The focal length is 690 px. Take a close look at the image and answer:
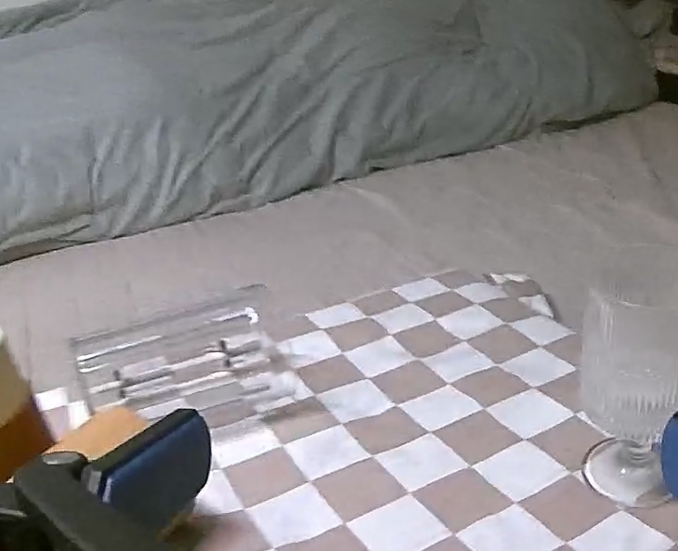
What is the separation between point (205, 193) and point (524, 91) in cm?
64.3

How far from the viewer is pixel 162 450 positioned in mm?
125

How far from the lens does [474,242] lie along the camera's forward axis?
2.846 feet

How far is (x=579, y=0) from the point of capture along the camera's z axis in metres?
1.397

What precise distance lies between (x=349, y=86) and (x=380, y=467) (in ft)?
3.022

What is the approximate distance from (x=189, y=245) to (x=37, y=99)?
1.182 ft

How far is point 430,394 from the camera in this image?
1.443ft

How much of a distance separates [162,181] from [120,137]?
0.316 feet

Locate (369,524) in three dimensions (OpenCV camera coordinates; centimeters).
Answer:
(1.3, 12.6, 33.8)

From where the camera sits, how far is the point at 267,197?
1.090 metres

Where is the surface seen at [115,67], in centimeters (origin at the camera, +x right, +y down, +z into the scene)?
(-37.8, -33.8, 107.7)

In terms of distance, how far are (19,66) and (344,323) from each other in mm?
836

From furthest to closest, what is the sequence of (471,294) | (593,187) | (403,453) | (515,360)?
(593,187) → (471,294) → (515,360) → (403,453)

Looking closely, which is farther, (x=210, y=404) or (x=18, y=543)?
(x=210, y=404)

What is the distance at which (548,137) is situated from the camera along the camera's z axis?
1.261m

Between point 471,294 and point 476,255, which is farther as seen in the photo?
point 476,255

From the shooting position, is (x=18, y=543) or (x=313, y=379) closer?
(x=18, y=543)

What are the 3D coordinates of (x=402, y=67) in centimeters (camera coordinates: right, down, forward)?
(11.1, -38.0, 123.0)

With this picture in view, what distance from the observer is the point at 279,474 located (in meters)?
0.380

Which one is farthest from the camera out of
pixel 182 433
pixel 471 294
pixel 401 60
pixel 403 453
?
pixel 401 60

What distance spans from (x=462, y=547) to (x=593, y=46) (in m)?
1.261

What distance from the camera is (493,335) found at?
0.497 m

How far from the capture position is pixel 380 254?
862mm
